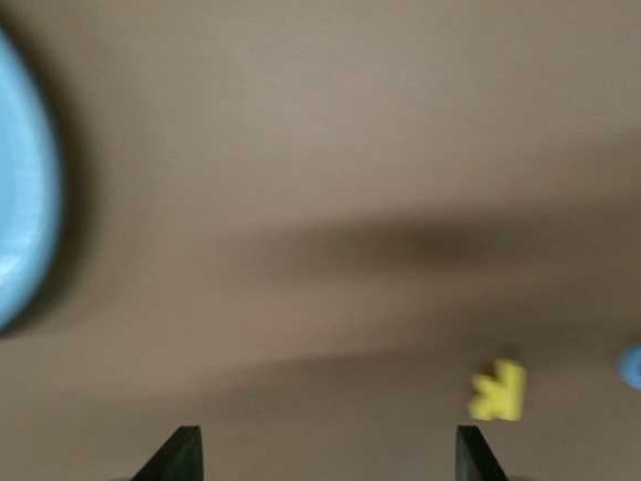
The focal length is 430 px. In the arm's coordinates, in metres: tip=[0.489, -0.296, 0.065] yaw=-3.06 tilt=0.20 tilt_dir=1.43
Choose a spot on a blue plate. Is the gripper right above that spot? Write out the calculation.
Blue plate: at (28, 164)
Going straight down, the gripper lands at: (343, 351)
Offset right in the picture ≈ -0.143 m
Offset up in the picture ≈ 0.101 m
Picture right, in the arm's axes = (cos(yaw), sin(yaw)) = (cos(-3.06), sin(-3.06)) = (-0.997, -0.082)
Picture up, in the arm's axes = (-sin(yaw), cos(yaw)) = (0.082, -0.997)
Move = offset right * picture right + offset up * picture up = -0.143 * (-0.997, -0.082) + 0.101 * (0.082, -0.997) = (0.151, -0.089) m
New position = tip + move = (0.489, -0.296) + (0.151, -0.089) = (0.640, -0.385) m
Length of the move = sqrt(0.151^2 + (-0.089)^2) = 0.175 m
Lined up (within 0.02 m)? 0.175 >= 0.02, so no
